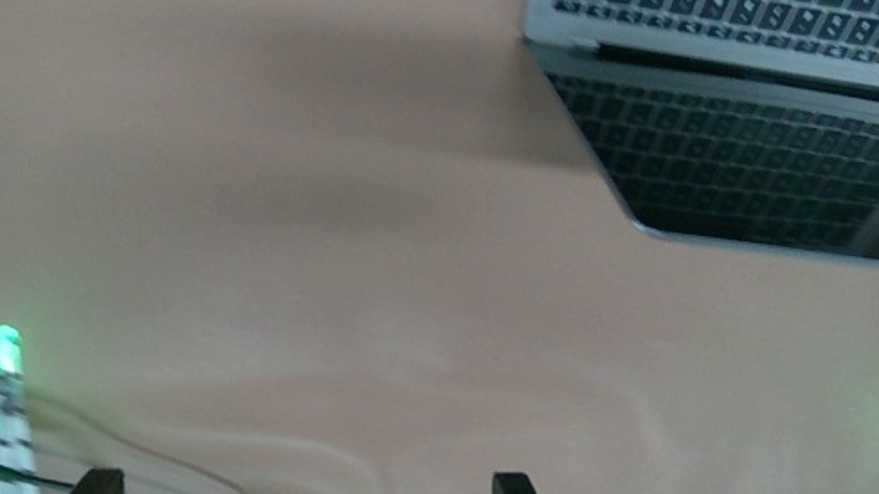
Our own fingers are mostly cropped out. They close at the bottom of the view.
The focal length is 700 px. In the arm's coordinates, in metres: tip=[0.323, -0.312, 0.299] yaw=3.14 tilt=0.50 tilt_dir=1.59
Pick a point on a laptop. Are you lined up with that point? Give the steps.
Laptop: pixel (726, 11)
Where the gripper would land: (326, 48)
Offset right in the picture ≈ 0.235 m
Offset up in the picture ≈ 0.017 m
Picture right, in the arm's axes = (cos(yaw), sin(yaw)) = (cos(3.14), sin(3.14)) = (-1.000, 0.002)
Picture up, in the arm's axes = (-sin(yaw), cos(yaw)) = (-0.002, -1.000)
Move = offset right × picture right + offset up × picture up = 0.235 × (-1.000, 0.002) + 0.017 × (-0.002, -1.000) = (-0.235, -0.017) m
Goal = tip + move = (0.323, -0.312) + (-0.235, -0.017) = (0.088, -0.329) m
Length of the move = √((-0.235)² + (-0.017)²) = 0.236 m
Lined up (within 0.02 m)? 0.236 ≥ 0.02, so no
